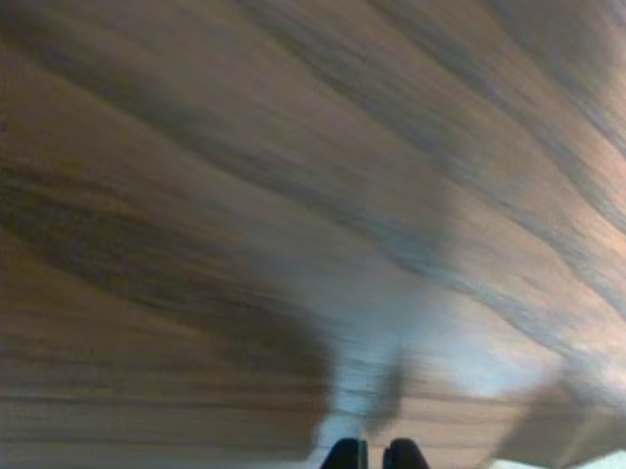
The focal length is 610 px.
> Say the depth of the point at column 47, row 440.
7.4 centimetres
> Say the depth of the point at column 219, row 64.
6.6 centimetres
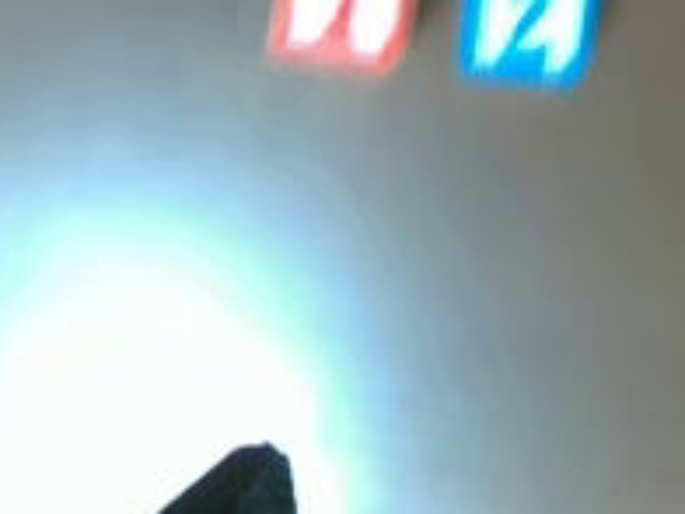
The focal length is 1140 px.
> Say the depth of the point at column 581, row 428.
32.6 centimetres
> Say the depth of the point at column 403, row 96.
30.6 centimetres
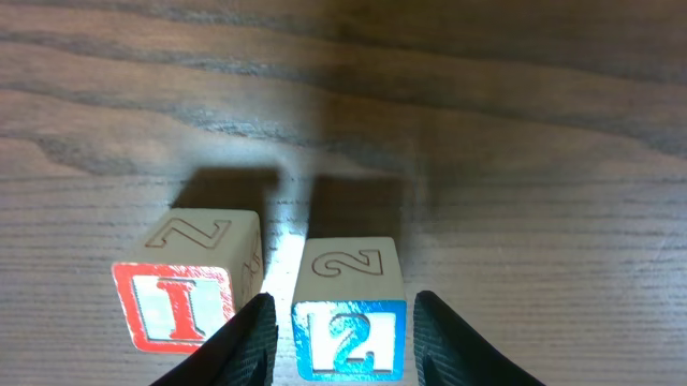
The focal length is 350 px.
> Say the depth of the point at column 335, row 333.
8.6 centimetres
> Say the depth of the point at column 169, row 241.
9.3 centimetres
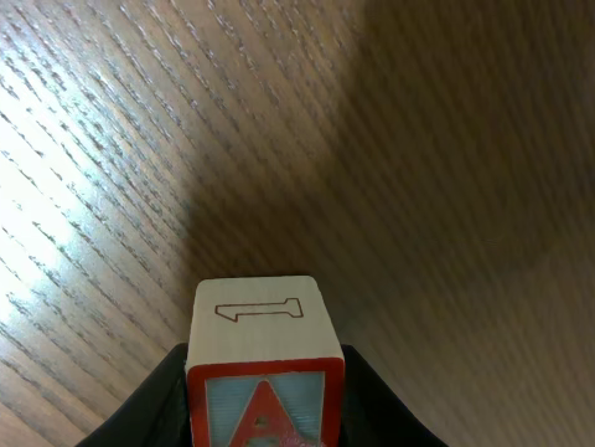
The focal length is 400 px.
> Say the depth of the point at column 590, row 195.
11.4 centimetres
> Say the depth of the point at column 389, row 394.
7.1 centimetres
